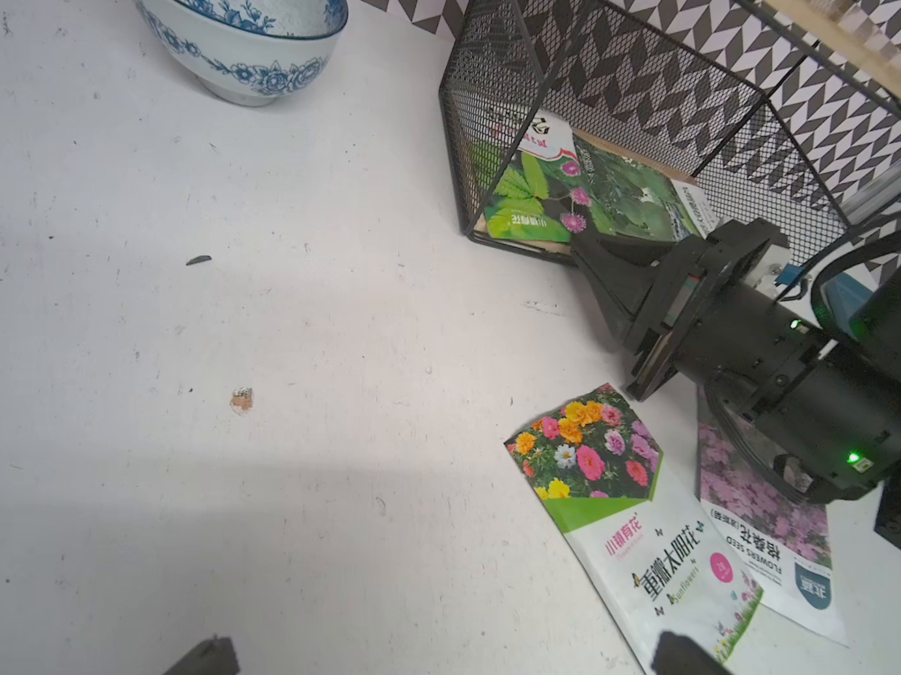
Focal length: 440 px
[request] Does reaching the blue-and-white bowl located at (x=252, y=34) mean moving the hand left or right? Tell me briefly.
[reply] Left, I think.
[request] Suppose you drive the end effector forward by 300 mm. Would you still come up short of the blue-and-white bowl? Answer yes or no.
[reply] No.
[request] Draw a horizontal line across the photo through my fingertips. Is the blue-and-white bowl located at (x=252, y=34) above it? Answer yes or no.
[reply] Yes.
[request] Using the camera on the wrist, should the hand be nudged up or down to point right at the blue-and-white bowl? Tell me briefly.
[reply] Up, as the camera sees it.
